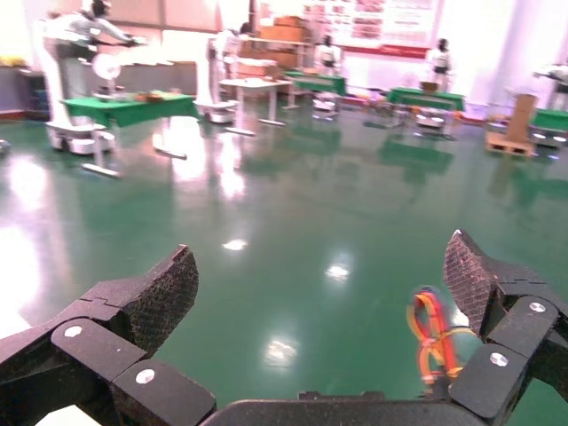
Query: Depth reading at the spot at (212, 256)? Answer in a sentence.
Result: In camera coordinates, the spot at (212, 256) has a depth of 2.29 meters.
Query: i need the depth for the spot at (13, 43)
Answer in a sentence.
Result: The spot at (13, 43) has a depth from the camera of 4.36 meters.
Query: So how far away from us is the spot at (157, 101) in this picture? Answer in a sentence.
Result: Relative to the camera, the spot at (157, 101) sits at a depth of 3.35 meters.
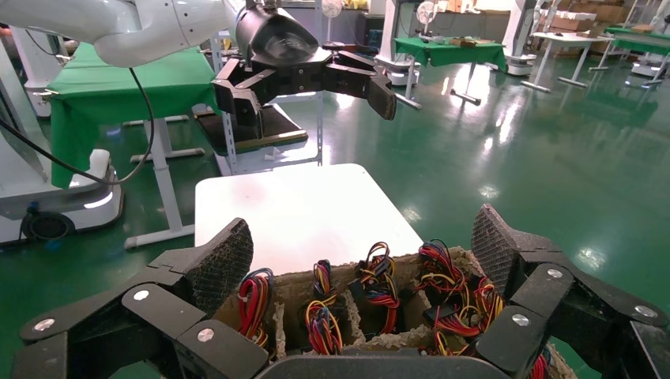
Query: Depth reading at the spot at (287, 302)? Answer in a sentence.
Result: In camera coordinates, the spot at (287, 302) has a depth of 0.44 meters.
Query: i need the depth for the spot at (396, 46)
Answer in a sentence.
Result: The spot at (396, 46) has a depth from the camera of 3.69 meters.
Query: So how far away from us is the spot at (602, 242) in this picture? Answer in a sentence.
Result: Relative to the camera, the spot at (602, 242) sits at a depth of 1.87 meters.
